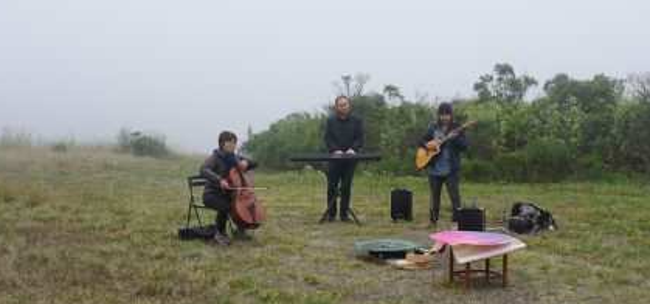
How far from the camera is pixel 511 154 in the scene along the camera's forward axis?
58.7 feet

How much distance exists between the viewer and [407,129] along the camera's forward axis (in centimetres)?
2091

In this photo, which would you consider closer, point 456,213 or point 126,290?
point 126,290

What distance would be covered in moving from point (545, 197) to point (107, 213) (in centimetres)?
773

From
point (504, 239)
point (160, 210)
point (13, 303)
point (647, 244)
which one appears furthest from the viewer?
point (160, 210)

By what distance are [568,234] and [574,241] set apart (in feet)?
1.50

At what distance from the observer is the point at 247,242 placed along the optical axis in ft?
28.8

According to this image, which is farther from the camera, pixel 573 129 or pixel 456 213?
pixel 573 129

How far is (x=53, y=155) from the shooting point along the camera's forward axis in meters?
24.0

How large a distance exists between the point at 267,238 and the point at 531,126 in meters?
12.0

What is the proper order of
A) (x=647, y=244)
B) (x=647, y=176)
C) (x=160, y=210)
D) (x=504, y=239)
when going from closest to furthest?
(x=504, y=239)
(x=647, y=244)
(x=160, y=210)
(x=647, y=176)

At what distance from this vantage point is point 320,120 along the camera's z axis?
79.7 feet

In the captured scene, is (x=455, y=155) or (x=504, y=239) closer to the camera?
(x=504, y=239)

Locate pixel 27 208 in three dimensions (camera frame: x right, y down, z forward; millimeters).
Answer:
(-4387, 834, 11285)

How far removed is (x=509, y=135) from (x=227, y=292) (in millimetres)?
14513

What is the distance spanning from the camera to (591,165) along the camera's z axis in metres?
17.7

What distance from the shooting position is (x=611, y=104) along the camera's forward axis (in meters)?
19.7

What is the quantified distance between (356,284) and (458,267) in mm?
1281

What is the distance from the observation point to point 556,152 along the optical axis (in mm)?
17539

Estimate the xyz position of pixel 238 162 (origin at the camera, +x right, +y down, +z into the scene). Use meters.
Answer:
(-1.01, 0.12, 8.90)

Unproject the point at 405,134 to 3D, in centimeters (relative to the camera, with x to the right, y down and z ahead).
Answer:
(222, -49, 2085)

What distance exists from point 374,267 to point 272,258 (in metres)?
1.06

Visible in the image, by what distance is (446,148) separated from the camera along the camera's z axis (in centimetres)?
990
